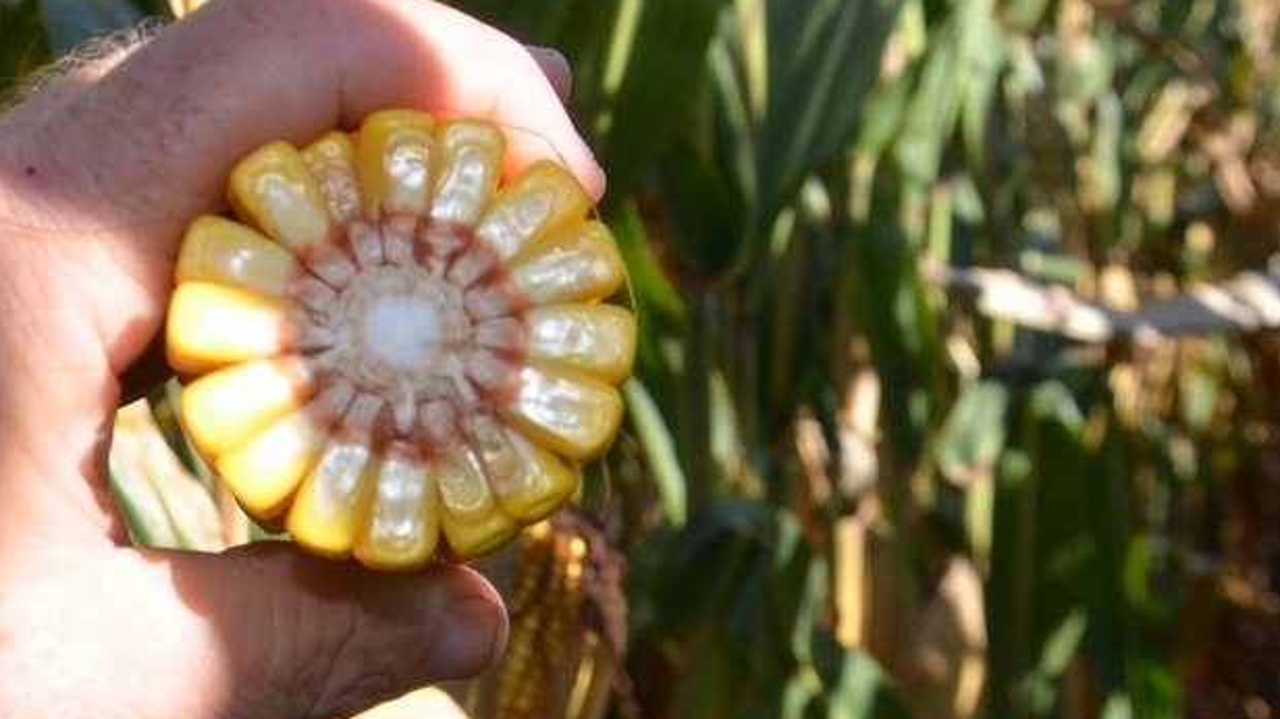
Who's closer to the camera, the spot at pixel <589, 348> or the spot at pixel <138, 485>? spot at pixel <589, 348>
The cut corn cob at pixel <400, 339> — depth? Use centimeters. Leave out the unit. 26.5
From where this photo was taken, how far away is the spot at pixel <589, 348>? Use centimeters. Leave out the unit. 26.8
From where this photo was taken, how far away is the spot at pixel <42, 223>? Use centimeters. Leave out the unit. 25.7
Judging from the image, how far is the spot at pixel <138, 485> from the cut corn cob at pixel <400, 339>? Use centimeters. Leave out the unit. 9.7
